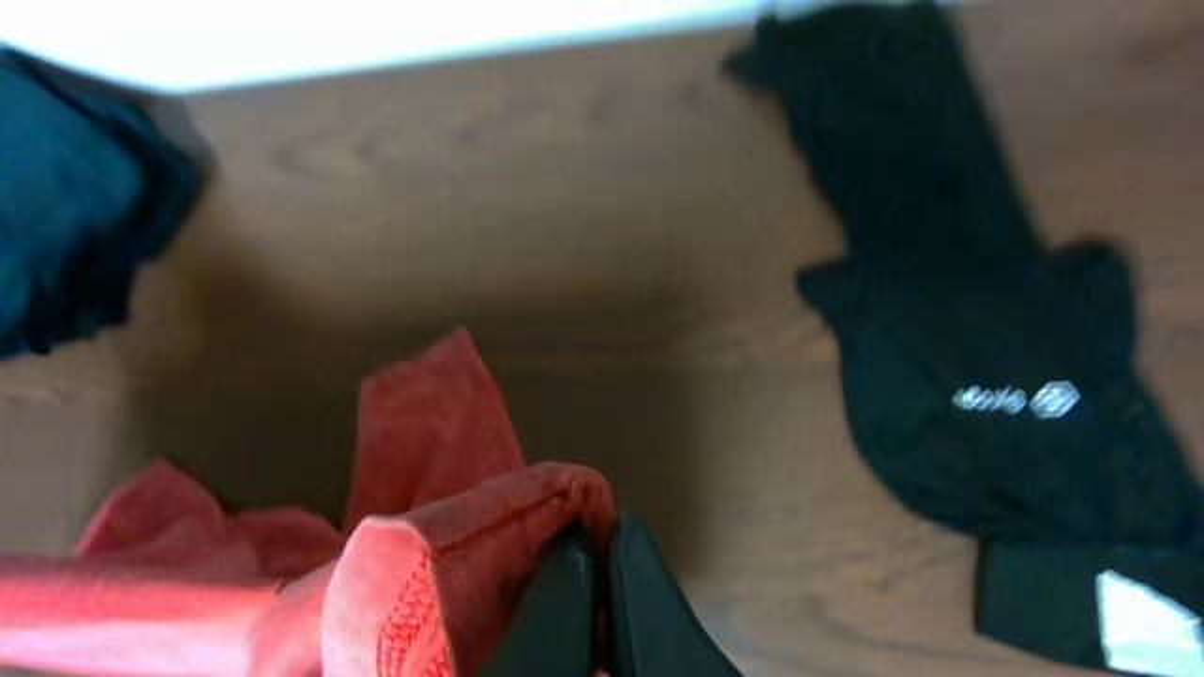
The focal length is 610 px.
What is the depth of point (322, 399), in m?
0.56
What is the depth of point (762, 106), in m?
0.57
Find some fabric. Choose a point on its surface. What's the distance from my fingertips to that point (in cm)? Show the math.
Where the fingertips would meet: pixel (595, 559), depth ≈ 9.5 cm
Fabric: pixel (1013, 439), depth ≈ 44.6 cm
Ahead = object depth - fingertip depth = 44.6 - 9.5 = 35.1 cm
Right of the fingertips ≈ 30.7 cm
Down from the fingertips ≈ 4.2 cm
Distance = sqrt(ahead^2 + right^2 + down^2) = sqrt(35.1^2 + 30.7^2 + 4.2^2) = 46.8 cm
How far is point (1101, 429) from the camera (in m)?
0.44
